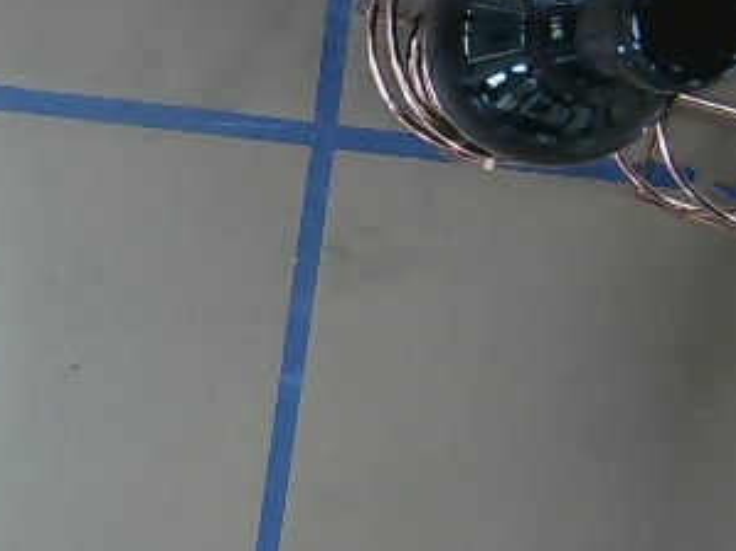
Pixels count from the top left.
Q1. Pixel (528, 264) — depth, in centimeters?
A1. 48.4

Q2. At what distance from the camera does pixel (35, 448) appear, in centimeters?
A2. 47.9

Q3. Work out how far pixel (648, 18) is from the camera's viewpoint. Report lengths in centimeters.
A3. 21.8

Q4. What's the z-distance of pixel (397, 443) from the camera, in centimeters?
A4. 49.2

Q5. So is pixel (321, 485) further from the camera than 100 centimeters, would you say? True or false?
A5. False

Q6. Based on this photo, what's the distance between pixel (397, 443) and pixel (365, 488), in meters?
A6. 0.024

